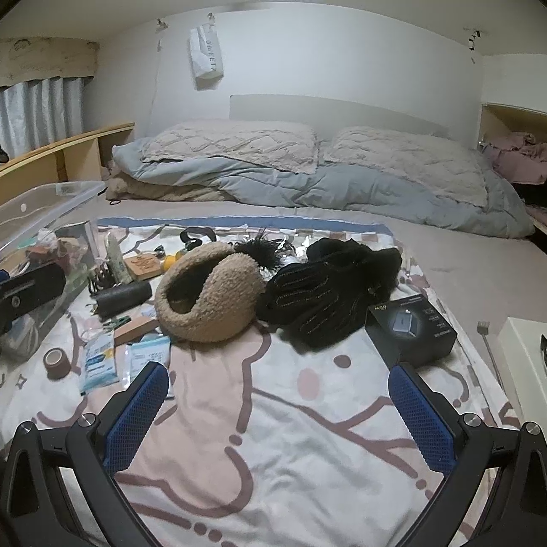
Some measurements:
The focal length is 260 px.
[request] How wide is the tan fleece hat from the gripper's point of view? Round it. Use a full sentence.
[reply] The estimated width of the tan fleece hat is 0.14 meters.
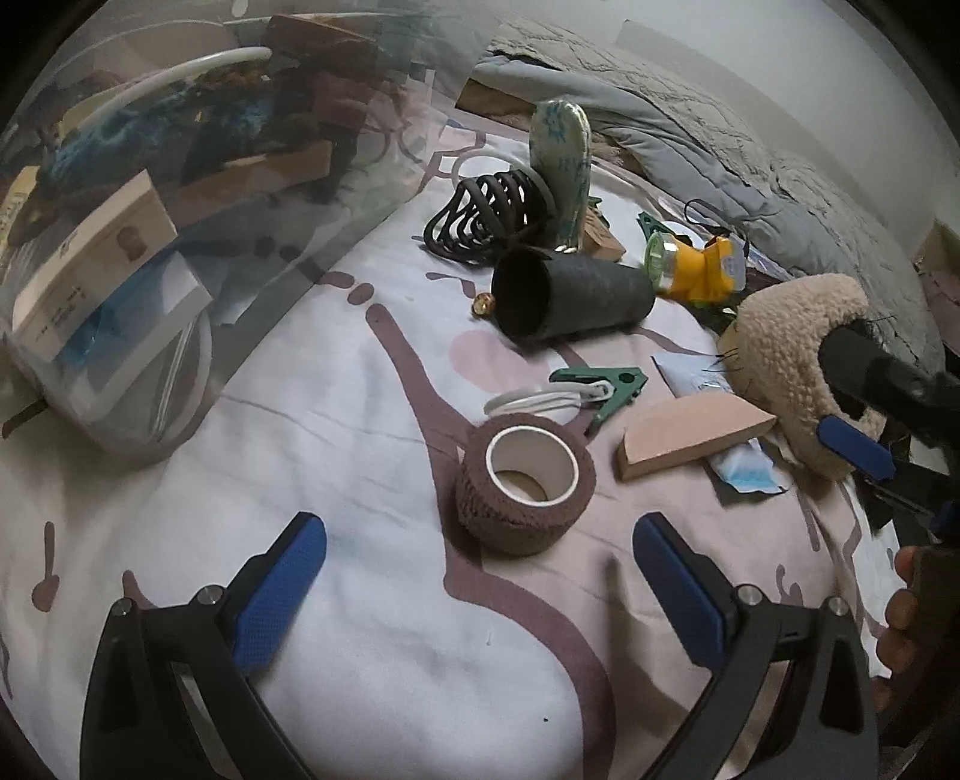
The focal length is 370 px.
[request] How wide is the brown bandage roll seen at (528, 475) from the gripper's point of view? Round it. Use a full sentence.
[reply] The estimated width of the brown bandage roll seen at (528, 475) is 0.04 meters.
